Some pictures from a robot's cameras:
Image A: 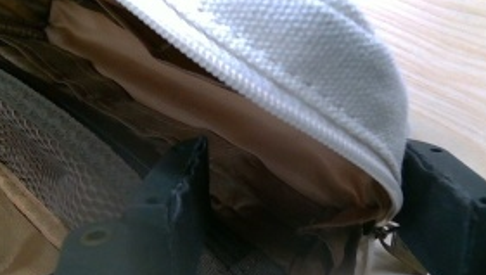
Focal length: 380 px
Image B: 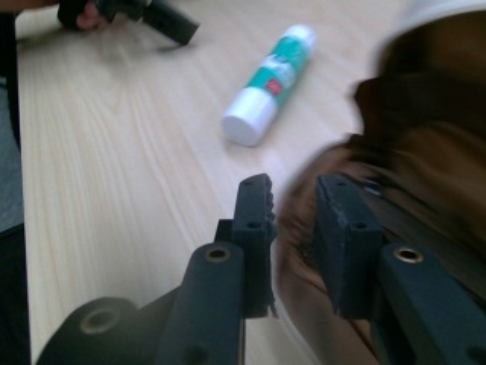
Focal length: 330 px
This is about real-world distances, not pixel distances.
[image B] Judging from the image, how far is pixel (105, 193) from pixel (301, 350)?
roughly 148 millimetres
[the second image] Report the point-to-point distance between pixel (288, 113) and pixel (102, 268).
roughly 146 millimetres
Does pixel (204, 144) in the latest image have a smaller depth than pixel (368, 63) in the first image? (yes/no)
no
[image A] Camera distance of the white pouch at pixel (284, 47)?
roughly 66 millimetres
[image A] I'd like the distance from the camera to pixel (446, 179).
roughly 75 millimetres
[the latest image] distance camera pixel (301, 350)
roughly 128 millimetres
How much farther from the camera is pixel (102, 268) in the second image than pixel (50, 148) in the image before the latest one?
53 millimetres
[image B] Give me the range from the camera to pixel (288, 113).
roughly 221 millimetres
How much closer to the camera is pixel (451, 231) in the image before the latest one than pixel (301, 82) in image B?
164 millimetres
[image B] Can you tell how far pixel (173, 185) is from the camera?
roughly 205 millimetres
